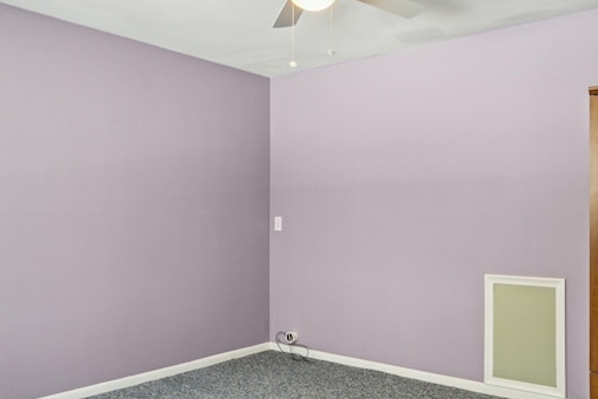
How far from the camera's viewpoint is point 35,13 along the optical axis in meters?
3.54

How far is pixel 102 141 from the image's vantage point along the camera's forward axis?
3.85m

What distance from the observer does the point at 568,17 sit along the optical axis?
10.7 feet

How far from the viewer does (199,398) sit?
3.58 m

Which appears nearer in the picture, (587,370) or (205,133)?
(587,370)

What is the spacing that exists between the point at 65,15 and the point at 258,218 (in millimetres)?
2141

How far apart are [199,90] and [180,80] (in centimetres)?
19

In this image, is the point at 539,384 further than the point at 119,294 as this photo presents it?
No

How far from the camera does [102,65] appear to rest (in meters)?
3.87

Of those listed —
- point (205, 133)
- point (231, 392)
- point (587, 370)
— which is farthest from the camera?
point (205, 133)

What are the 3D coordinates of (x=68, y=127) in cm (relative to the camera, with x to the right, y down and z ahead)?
(-147, -46, 367)

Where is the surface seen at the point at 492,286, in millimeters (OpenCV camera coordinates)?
(1291, 581, 3521)

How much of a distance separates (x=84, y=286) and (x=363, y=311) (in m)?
2.02

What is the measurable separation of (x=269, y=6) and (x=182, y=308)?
2.33 metres

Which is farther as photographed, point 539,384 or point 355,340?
point 355,340

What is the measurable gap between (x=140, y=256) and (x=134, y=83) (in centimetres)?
124

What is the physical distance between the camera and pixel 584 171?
10.4 feet

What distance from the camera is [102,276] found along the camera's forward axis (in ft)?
12.5

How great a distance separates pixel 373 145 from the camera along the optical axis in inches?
167

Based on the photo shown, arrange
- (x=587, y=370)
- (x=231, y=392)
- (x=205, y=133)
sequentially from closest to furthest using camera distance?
1. (x=587, y=370)
2. (x=231, y=392)
3. (x=205, y=133)

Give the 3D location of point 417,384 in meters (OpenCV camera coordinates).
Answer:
(0.84, 1.31, 3.75)

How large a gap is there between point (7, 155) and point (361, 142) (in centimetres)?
241

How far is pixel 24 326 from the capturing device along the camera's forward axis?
342cm
